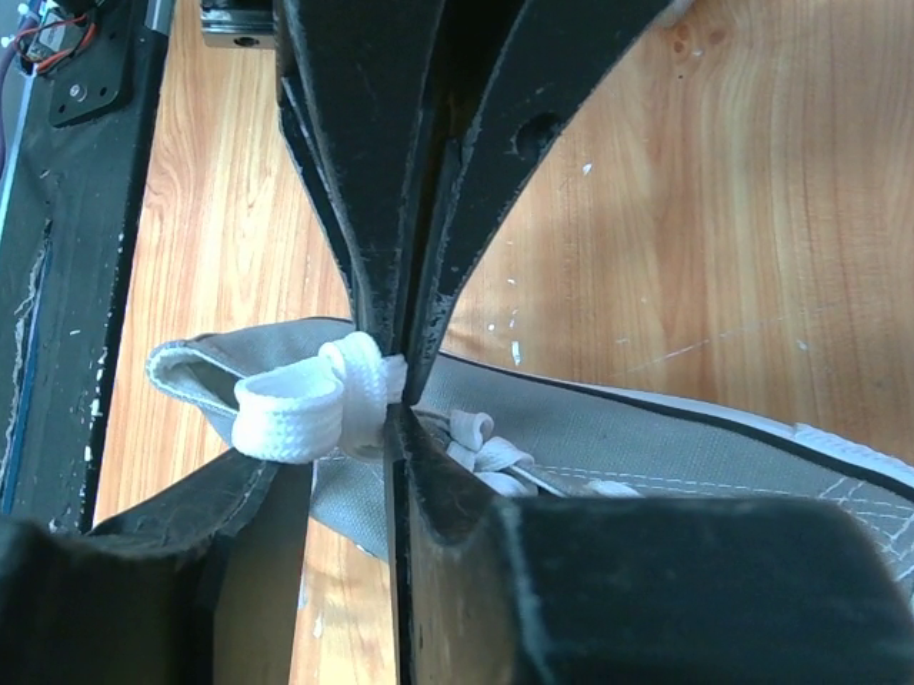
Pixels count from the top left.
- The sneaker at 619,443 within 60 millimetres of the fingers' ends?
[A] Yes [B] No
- [B] No
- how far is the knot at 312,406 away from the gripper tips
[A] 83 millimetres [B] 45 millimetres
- [B] 45 millimetres
